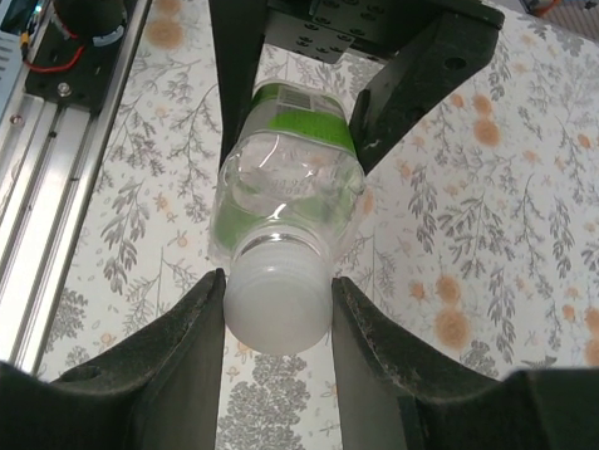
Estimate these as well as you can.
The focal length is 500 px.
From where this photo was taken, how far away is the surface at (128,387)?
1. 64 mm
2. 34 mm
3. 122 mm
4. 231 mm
1.
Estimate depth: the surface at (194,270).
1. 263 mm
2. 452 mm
2.
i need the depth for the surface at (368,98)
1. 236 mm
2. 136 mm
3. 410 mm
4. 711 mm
1.
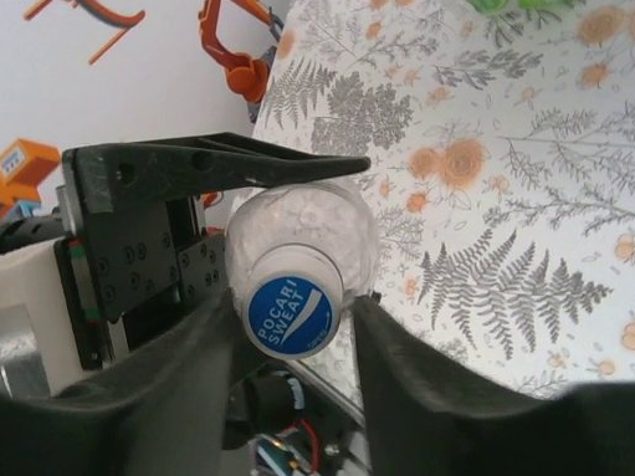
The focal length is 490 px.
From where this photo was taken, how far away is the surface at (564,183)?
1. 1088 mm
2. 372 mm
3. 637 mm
2.
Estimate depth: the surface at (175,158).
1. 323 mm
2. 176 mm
2.
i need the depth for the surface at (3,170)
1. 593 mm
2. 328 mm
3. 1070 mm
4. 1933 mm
1.
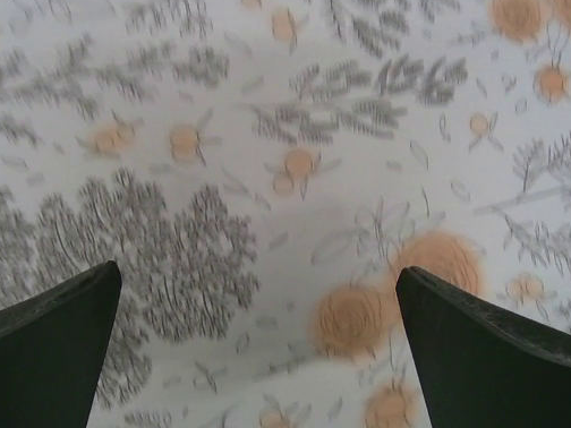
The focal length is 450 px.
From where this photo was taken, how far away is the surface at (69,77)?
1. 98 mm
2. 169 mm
2.
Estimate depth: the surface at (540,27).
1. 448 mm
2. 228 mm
2.
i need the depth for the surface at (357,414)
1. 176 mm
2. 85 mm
1.
